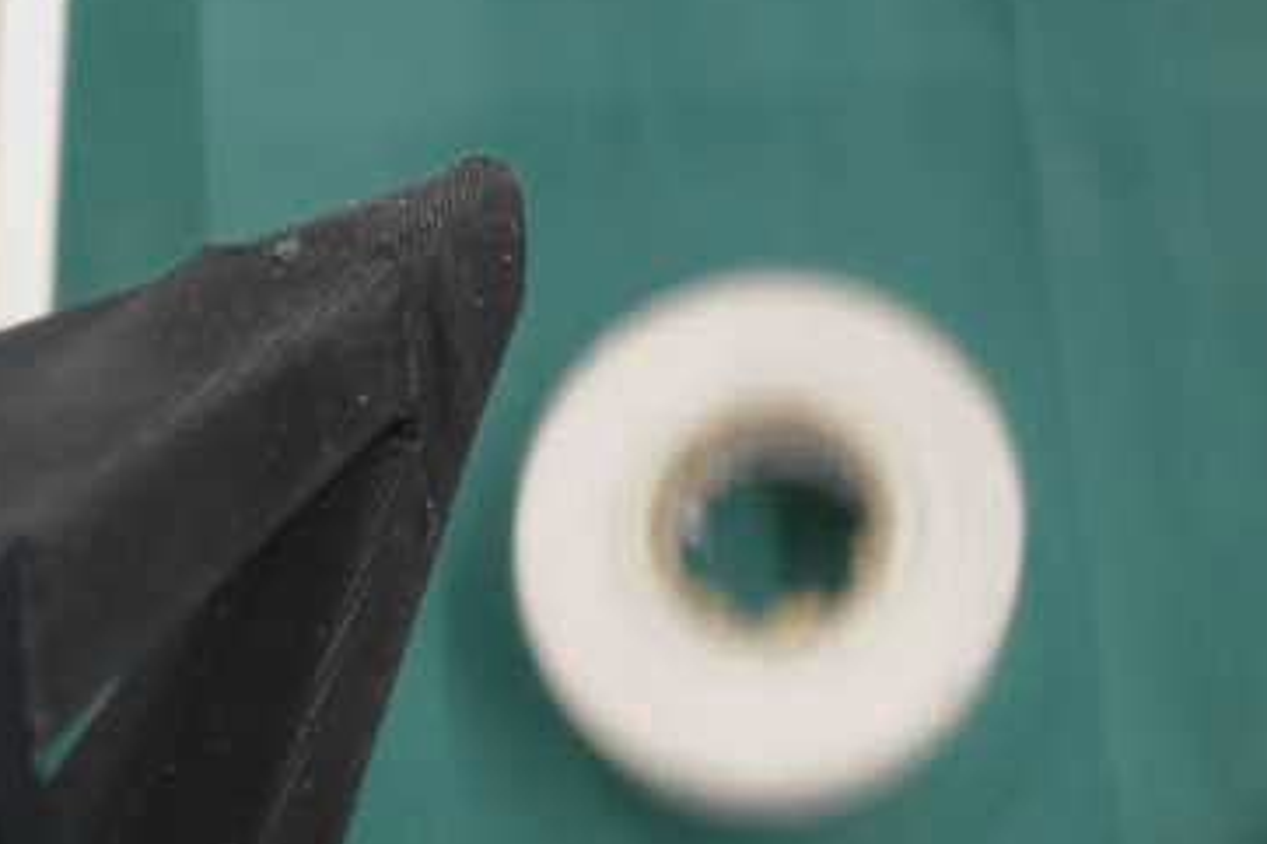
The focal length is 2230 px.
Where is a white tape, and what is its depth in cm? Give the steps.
Pixel: (796, 372)
Edge pixels: (521, 483), (1010, 605)
Size in pixels = √((1010 - 521)² + (605 - 483)²) = 504 px
Actual size ≈ 7.7 cm
Distance = focal length · actual size / size in pixels = 2230 · 7.7 / 504 = 34.1 cm
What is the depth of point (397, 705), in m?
0.34
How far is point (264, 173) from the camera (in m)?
0.38
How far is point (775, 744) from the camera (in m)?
0.32
